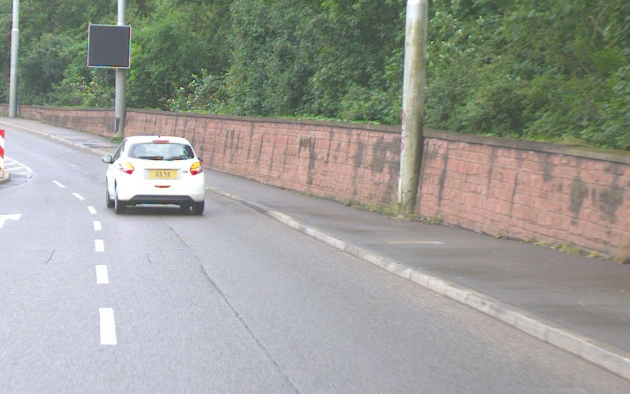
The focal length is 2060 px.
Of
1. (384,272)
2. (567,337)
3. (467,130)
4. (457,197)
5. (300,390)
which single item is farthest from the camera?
(467,130)

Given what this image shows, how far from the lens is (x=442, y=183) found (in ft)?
116

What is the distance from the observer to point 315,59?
5409 cm

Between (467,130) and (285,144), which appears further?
(285,144)

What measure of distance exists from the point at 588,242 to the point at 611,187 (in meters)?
1.07

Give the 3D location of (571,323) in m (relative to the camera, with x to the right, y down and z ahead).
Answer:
(1.98, 0.97, 16.05)

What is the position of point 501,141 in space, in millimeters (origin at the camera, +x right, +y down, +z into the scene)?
(2819, -829, 31275)

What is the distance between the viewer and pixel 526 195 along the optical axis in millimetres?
29407

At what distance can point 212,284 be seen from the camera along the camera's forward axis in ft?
67.5

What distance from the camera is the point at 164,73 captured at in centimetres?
7869

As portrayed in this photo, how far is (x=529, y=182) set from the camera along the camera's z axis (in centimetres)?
2959

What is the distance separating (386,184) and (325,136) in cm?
683

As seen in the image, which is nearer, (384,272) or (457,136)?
(384,272)

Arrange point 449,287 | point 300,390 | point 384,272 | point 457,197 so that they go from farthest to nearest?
1. point 457,197
2. point 384,272
3. point 449,287
4. point 300,390

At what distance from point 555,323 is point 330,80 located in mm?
35127

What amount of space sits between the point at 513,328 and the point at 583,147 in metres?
11.3

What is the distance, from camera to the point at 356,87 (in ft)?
164

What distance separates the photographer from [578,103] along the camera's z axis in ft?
113

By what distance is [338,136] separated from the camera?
4527cm

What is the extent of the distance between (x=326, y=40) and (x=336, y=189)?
11614mm

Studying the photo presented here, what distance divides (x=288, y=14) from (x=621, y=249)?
34440 millimetres

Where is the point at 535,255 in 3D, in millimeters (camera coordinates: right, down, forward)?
(2673, 703, 25130)

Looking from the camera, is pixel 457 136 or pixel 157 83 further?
pixel 157 83
